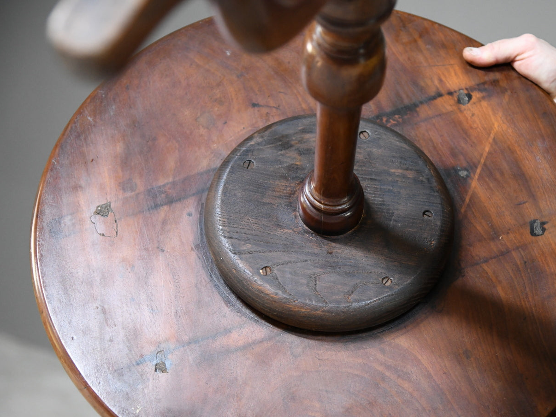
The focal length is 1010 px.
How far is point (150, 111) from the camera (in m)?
0.944
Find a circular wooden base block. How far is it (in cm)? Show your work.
Position in the image: (327, 261)
Edges: (205, 217), (451, 241)
Apparent size = √((451 - 205)² + (241 - 217)²) = 247 px
Physical size ≈ 21.3 cm
Depth = focal length · physical size / apparent size = 1010 · 21.3 / 247 = 87.1 cm
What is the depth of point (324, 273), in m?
0.861
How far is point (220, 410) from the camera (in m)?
0.833
